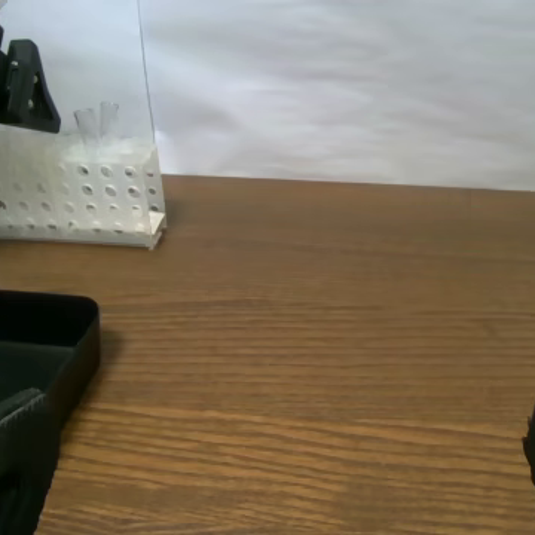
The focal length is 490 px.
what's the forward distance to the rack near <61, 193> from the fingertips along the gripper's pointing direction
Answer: Still 13.9 in.
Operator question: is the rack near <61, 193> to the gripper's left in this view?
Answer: Yep.
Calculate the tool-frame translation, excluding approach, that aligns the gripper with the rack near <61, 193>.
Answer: Go 8.6 in to the left and 3.0 in down.
